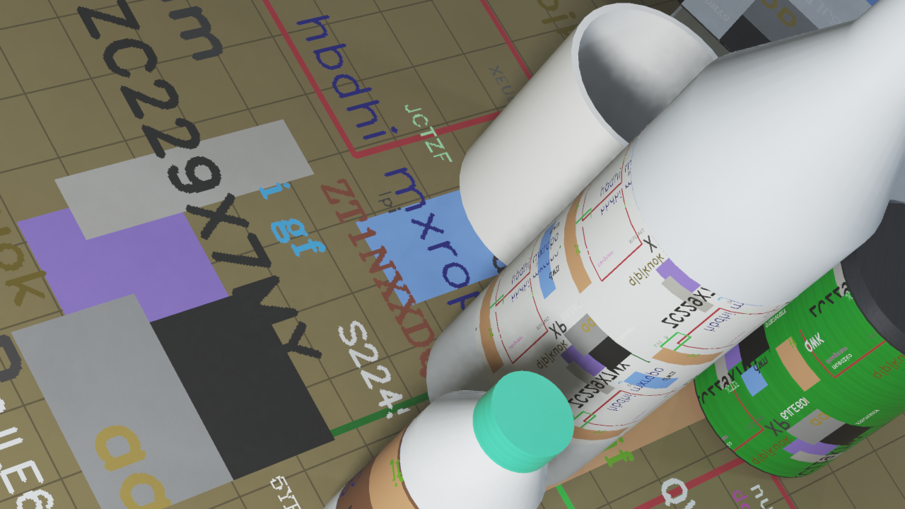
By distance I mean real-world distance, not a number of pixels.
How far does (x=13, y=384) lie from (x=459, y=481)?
0.527 ft

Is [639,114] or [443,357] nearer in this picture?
[443,357]

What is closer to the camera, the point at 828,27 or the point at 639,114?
the point at 828,27

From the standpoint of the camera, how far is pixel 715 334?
658mm

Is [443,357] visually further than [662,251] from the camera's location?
Yes

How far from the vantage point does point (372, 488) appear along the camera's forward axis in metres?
0.665

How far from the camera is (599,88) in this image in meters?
0.821

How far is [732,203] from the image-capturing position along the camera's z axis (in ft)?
1.998

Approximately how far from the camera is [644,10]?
780 millimetres

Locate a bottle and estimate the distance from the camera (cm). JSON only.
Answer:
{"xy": [469, 451], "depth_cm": 62.9}

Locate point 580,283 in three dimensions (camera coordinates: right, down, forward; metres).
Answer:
(0.043, 0.010, 0.669)

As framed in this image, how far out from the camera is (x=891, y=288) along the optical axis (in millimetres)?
740

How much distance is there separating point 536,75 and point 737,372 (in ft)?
0.472

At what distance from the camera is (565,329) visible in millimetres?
681

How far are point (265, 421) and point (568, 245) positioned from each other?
13.1 cm

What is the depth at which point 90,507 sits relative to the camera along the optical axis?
664 mm

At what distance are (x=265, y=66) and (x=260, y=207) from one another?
69mm

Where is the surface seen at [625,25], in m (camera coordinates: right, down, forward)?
(0.069, -0.092, 0.786)
